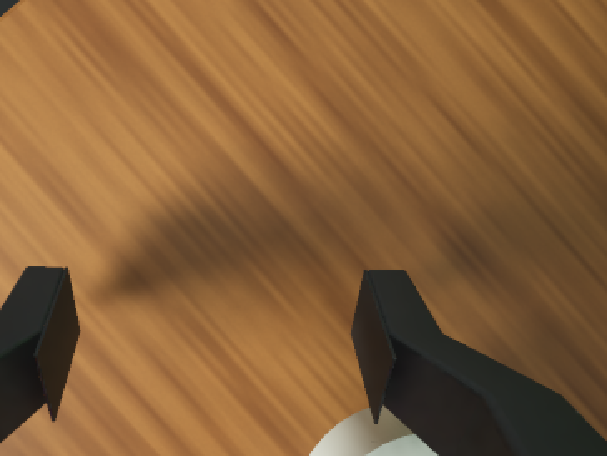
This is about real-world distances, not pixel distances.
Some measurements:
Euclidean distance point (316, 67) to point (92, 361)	91 millimeters
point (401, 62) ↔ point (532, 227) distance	53 millimeters
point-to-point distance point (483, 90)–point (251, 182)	63 millimeters
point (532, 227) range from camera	147 millimeters
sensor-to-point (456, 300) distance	143 millimeters
